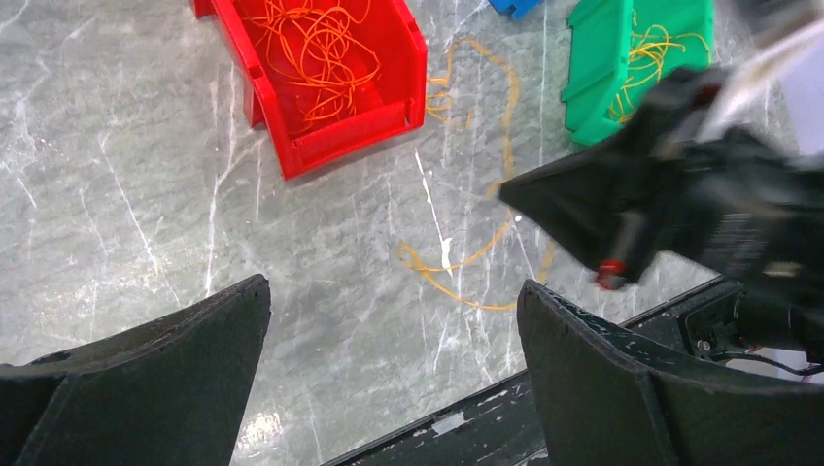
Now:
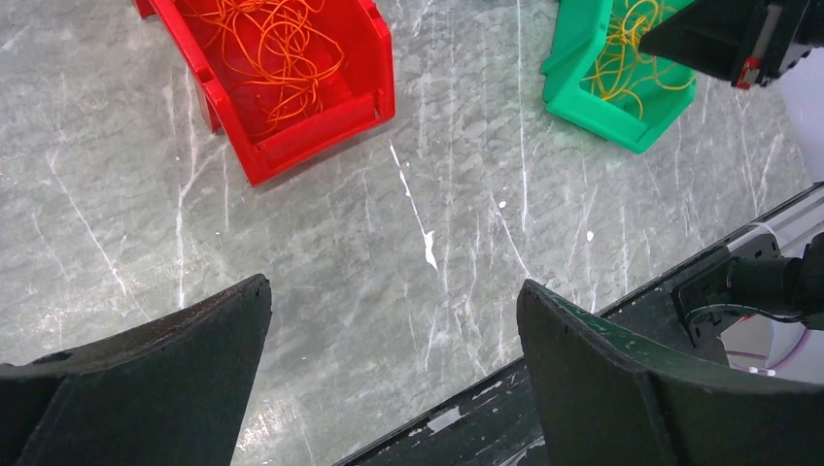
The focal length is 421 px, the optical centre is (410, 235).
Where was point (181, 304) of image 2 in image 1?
[207, 287]
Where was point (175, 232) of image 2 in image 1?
[208, 218]
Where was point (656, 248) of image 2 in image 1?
[665, 273]
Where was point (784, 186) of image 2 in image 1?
hidden
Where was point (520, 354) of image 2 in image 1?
[525, 365]
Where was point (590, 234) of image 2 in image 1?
hidden
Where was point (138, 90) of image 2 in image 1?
[186, 83]
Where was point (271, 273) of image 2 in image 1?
[294, 265]
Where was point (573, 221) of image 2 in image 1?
hidden
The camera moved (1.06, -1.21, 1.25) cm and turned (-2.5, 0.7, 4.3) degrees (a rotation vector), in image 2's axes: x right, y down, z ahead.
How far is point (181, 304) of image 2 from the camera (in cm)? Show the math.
Same point in image 1: (207, 287)
Lens distortion: small
Corrected for the turn = (207, 287) rotated by (2.5, -0.7, -4.3) degrees = (206, 284)
Disparity in x = 206 − 181 = 25 px
Pixels from centre = 206 − 410 = -204 px
Depth = (focal length × move right − pixels from centre × move ahead) ÷ disparity = (421 × 1.06 − (-204) × 1.25) ÷ 25 = (446.26 − (-255)) ÷ 25 = 701.26 ÷ 25 = 28.1 cm
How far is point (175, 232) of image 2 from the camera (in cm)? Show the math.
Same point in image 1: (208, 218)
Lens distortion: small
Corrected for the turn = (208, 218) rotated by (2.5, -0.7, -4.3) degrees = (200, 215)
Disparity in x = 200 − 175 = 25 px
Pixels from centre = 200 − 410 = -210 px
Depth = (focal length × move right − pixels from centre × move ahead) ÷ disparity = (421 × 1.06 − (-210) × 1.25) ÷ 25 = (446.26 − (-262.5)) ÷ 25 = 708.76 ÷ 25 = 28.4 cm
